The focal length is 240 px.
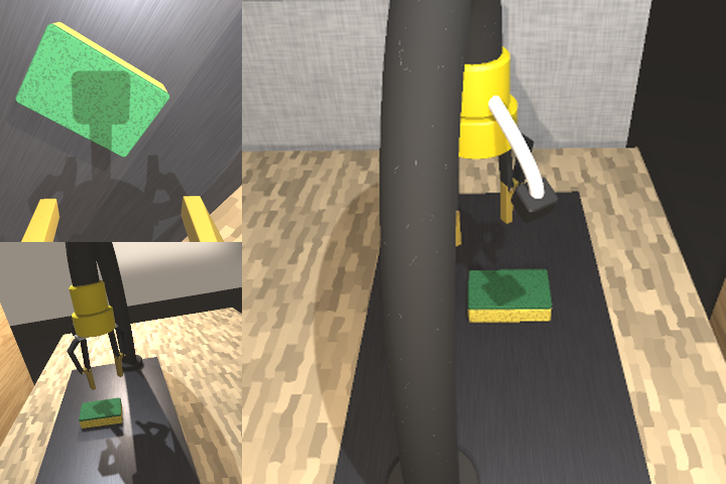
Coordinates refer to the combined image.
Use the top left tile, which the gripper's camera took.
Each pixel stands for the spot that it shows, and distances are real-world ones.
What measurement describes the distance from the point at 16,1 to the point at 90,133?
0.386 ft

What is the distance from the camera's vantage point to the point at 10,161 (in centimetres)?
24.6

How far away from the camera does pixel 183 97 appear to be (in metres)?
0.217

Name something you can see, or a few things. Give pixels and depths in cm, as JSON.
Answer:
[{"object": "sponge", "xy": [90, 90], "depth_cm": 18.3}]

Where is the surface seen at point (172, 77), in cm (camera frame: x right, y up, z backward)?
(4.4, 3.7, -21.0)

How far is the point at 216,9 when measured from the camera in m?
0.187

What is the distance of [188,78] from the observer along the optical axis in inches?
8.27

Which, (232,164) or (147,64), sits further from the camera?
(232,164)

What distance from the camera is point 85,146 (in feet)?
0.782

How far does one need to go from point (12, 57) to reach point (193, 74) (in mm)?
155

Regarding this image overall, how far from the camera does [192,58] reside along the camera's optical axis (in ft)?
0.666

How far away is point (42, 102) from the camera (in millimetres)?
187

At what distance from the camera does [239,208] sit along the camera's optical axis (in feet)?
0.909

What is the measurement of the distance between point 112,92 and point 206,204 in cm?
17.4

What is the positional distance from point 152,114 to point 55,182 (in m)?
0.136

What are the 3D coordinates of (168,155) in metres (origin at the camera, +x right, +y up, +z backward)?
(0.047, -0.035, -0.244)

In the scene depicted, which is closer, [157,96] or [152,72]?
[157,96]
